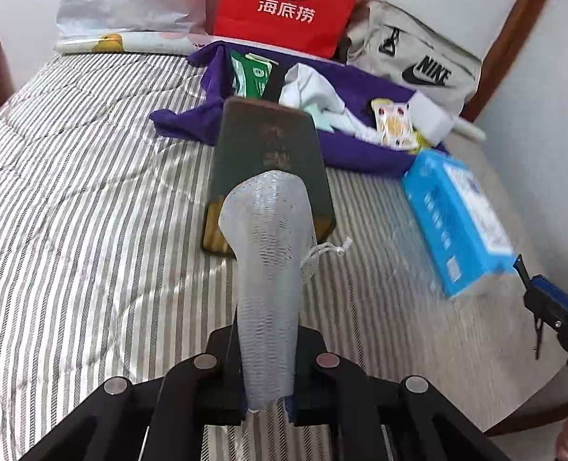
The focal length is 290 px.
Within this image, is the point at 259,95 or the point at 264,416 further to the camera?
the point at 259,95

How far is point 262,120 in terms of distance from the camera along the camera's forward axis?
208mm

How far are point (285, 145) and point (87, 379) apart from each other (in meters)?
0.20

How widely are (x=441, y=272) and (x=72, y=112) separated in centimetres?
43.0

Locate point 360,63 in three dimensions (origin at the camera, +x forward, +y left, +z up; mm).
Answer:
(476, -152, 318)

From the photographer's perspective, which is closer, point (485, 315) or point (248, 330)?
point (248, 330)

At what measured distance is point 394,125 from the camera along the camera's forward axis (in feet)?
1.14

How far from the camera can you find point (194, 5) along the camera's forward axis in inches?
13.46

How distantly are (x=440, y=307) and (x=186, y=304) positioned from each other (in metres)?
0.23

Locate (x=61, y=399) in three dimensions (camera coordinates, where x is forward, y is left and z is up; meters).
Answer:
(0.112, 0.130, -0.102)

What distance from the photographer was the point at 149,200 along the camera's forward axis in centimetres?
21.2

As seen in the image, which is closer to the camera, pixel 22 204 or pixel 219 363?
pixel 219 363

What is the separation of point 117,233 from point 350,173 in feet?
0.78

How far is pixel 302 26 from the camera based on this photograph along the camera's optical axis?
16.21 inches

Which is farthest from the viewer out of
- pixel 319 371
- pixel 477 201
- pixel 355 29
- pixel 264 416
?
pixel 355 29

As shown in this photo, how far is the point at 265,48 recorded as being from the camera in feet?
1.21

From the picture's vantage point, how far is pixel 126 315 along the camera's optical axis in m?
0.16

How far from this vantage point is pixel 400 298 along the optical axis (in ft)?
0.77

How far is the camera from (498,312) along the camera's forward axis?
270 millimetres

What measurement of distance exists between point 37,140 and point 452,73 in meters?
0.70

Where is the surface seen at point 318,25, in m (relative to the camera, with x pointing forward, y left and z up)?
(0.413, -0.068, 0.358)

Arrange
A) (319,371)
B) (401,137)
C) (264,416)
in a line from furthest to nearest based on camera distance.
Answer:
(401,137) → (264,416) → (319,371)

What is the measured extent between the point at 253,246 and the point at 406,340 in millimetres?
180
